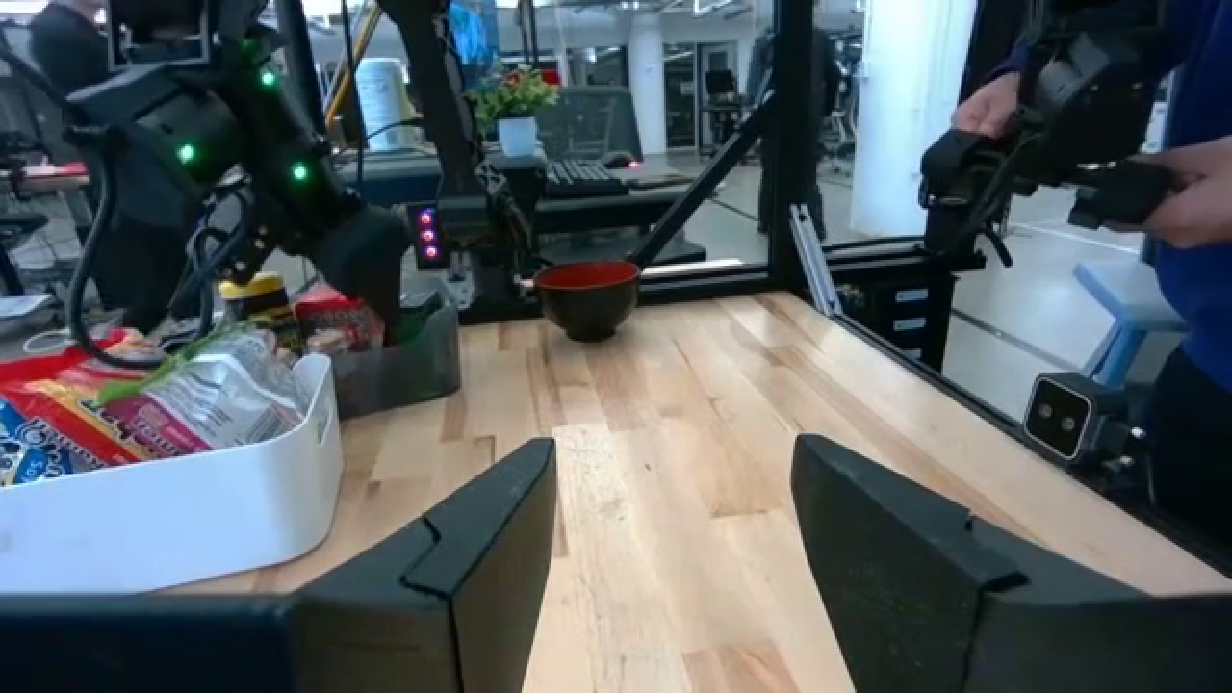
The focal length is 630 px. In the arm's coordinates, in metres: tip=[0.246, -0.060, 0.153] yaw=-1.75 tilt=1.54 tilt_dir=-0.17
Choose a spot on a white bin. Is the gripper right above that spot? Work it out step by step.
White bin: at (164, 522)
Going straight down, the gripper lands: below the image
Error right in the image ≈ -0.264 m
Error up in the image ≈ 0.176 m
Image right, in the arm's axes = (cos(yaw), sin(yaw)) = (cos(-1.75), sin(-1.75)) = (-0.178, -0.984)
Image up, in the arm's axes = (-sin(yaw), cos(yaw)) = (0.984, -0.178)
Move = error right · image right + error up · image up = -0.264 · (-0.178, -0.984) + 0.176 · (0.984, -0.178) = (0.220, 0.228) m
New position = tip + move = (0.246, -0.060) + (0.220, 0.228) = (0.466, 0.168) m
Length of the move = √(0.220² + 0.228²) = 0.317 m
Lined up (within 0.02 m)? 0.317 ≥ 0.02, so no
